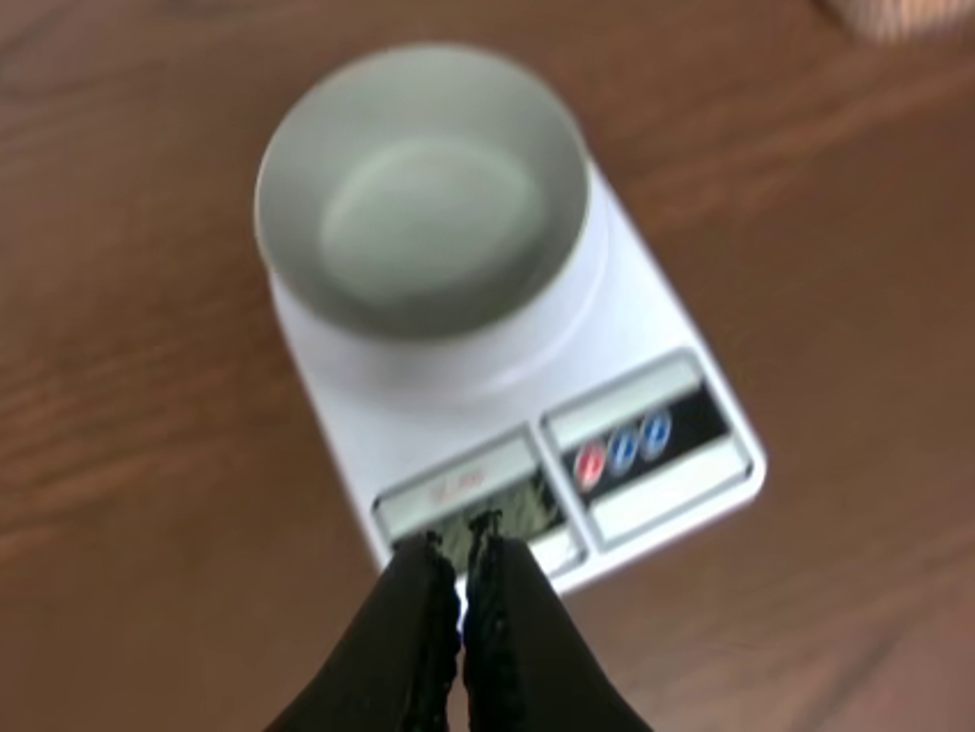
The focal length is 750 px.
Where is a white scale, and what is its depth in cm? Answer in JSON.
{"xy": [565, 411], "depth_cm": 29.5}
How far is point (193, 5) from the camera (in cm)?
40.8
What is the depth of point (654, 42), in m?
0.375
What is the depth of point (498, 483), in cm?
28.9
